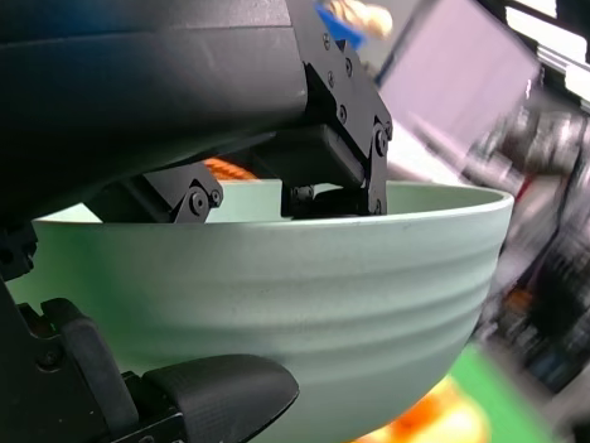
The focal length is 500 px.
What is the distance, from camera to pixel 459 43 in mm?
4191

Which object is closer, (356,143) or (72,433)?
(72,433)

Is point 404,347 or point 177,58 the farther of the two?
point 404,347

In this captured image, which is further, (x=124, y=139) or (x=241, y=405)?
(x=241, y=405)

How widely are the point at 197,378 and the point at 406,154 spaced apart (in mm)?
1523

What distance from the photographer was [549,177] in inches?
103.69

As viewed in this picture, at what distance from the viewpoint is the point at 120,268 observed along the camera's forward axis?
103 millimetres

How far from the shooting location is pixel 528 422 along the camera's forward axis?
1.927 ft

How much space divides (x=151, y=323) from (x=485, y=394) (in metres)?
0.584

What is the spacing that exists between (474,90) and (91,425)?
4738 mm

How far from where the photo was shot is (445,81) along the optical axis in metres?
4.287

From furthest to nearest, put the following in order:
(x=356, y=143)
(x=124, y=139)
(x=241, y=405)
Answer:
1. (x=356, y=143)
2. (x=241, y=405)
3. (x=124, y=139)

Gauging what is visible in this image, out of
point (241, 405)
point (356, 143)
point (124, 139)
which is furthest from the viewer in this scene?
point (356, 143)

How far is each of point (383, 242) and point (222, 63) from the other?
0.186ft

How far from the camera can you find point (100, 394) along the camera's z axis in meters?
0.076

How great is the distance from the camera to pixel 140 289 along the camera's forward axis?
10.4cm

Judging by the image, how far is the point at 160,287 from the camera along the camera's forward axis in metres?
0.103

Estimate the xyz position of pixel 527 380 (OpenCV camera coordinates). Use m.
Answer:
(1.307, 0.891, 2.669)

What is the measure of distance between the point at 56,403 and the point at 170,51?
0.052 m

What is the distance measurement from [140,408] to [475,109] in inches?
187.66

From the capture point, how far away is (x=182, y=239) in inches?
3.96

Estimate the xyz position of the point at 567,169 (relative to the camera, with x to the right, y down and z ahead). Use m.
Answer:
(1.424, -0.271, 2.534)

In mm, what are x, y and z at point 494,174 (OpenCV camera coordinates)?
(1162, -271, 2854)
